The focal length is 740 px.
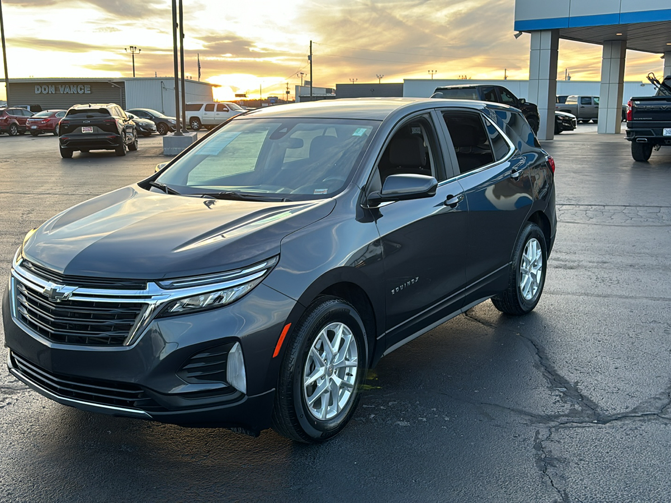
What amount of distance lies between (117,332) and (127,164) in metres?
18.4

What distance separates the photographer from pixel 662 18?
28.1 meters

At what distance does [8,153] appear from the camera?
26.4 meters

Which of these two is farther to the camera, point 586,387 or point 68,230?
point 586,387

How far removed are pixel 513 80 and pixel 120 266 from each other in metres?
80.9

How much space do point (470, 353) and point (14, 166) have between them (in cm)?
1872

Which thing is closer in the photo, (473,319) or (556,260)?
(473,319)

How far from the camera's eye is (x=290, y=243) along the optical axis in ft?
11.5

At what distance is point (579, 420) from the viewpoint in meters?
4.12

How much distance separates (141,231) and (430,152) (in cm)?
211

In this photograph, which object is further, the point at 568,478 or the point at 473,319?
the point at 473,319

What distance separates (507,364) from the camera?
4989 millimetres

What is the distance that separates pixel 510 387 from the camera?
4583 mm

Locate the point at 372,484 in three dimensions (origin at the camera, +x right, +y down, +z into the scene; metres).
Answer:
(0.17, 1.06, 3.38)

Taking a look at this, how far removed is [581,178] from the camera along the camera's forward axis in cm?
1613

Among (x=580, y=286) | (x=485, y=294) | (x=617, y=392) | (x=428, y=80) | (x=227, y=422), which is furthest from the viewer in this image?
(x=428, y=80)

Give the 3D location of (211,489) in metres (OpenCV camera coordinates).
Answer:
(-0.56, 1.08, 3.32)

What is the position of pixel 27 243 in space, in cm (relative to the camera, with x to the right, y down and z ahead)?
(-164, -4, 384)

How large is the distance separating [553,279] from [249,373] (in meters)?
4.76

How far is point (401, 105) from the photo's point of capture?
4.84 metres

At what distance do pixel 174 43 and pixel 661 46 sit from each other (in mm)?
26417

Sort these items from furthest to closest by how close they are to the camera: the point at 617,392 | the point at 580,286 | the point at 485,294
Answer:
the point at 580,286 → the point at 485,294 → the point at 617,392

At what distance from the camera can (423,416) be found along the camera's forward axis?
4125 millimetres
